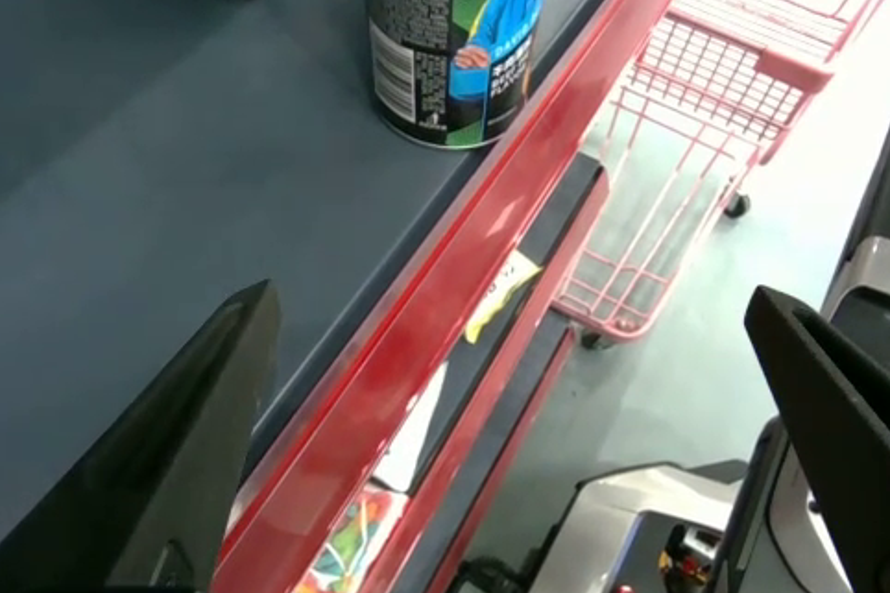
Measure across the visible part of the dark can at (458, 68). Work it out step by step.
Physical size ≈ 6.2 cm
Edges: (373, 68), (530, 68)
Apparent size = 530 − 373 = 157 px
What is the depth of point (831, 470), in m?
0.100
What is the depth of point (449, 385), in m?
0.642
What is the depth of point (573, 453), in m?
1.188
